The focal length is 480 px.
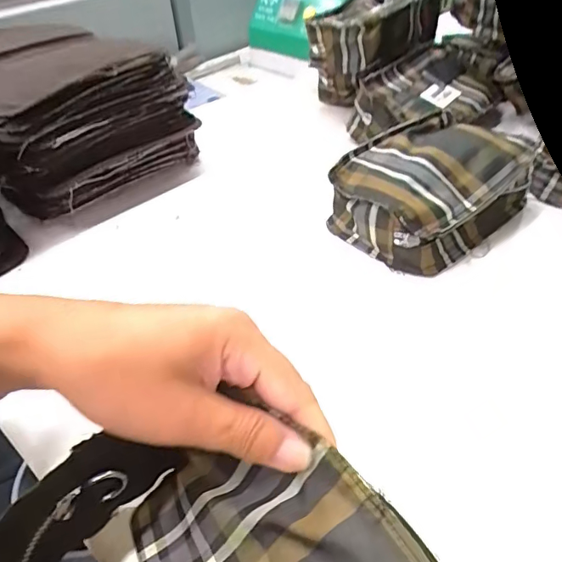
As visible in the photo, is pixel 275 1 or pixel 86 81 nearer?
pixel 86 81

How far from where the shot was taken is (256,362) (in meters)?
0.218

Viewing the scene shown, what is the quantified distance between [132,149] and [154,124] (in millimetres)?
41

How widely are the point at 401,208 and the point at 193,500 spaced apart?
266 millimetres

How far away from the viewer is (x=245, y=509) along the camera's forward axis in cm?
23.5

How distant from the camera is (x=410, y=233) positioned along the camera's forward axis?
39.9cm

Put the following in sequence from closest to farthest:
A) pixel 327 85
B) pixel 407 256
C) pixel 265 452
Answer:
1. pixel 265 452
2. pixel 407 256
3. pixel 327 85

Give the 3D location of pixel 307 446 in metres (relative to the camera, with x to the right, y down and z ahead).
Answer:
(0.012, 0.077, 0.225)

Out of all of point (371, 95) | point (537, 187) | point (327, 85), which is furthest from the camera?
point (327, 85)

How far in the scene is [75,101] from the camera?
44.6cm

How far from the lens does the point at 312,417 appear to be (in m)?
0.223

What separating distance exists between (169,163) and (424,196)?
0.297m

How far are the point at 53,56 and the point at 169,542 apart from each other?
49.9 cm

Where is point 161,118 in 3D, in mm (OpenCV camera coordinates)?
(-131, -178, 528)

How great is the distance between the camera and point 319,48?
65.1cm

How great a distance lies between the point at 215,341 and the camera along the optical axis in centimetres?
21.1

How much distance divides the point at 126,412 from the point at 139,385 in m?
0.016

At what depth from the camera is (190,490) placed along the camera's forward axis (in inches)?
10.23

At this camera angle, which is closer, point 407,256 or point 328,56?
point 407,256

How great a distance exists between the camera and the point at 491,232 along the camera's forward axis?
47.1 cm

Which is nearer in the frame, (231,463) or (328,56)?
(231,463)

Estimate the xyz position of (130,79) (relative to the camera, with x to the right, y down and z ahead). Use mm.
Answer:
(-150, -200, 479)

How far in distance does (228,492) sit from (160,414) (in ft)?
0.241
